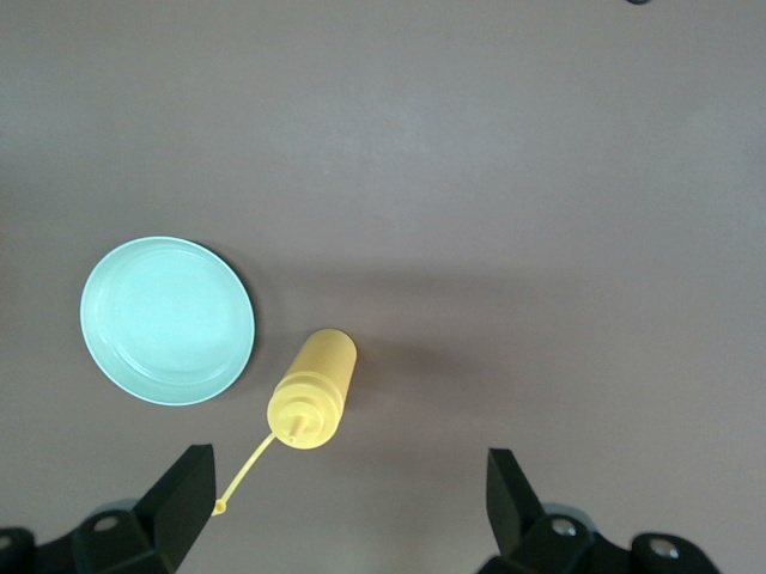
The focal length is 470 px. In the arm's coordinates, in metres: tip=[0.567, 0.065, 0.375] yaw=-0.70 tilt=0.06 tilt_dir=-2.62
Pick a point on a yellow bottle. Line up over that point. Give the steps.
Yellow bottle: at (306, 403)
Spot straight below the gripper: (379, 285)
Error right in the picture: about -0.057 m
Error up in the picture: about -0.070 m
Picture right, in the arm's axes = (cos(yaw), sin(yaw)) = (cos(-0.70), sin(-0.70)) = (0.765, -0.644)
Picture up, in the arm's axes = (-sin(yaw), cos(yaw)) = (0.644, 0.765)
Move = error right * picture right + error up * picture up = -0.057 * (0.765, -0.644) + (-0.070) * (0.644, 0.765) = (-0.089, -0.017) m
New position = tip + move = (0.567, 0.065) + (-0.089, -0.017) = (0.478, 0.048) m
Length of the move = sqrt((-0.089)^2 + (-0.017)^2) = 0.091 m
Lined up already (within 0.02 m)? 0.091 >= 0.02, so no
